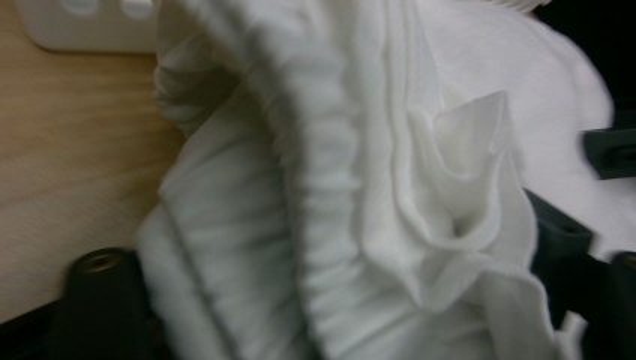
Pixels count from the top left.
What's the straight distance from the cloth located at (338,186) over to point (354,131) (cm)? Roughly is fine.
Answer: 1 cm
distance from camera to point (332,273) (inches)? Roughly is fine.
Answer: 3 in
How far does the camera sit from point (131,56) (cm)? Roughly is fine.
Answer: 12 cm
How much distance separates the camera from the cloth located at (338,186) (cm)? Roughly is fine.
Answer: 7 cm
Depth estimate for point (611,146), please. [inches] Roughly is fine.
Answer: 6 in
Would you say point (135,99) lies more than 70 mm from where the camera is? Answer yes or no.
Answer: Yes
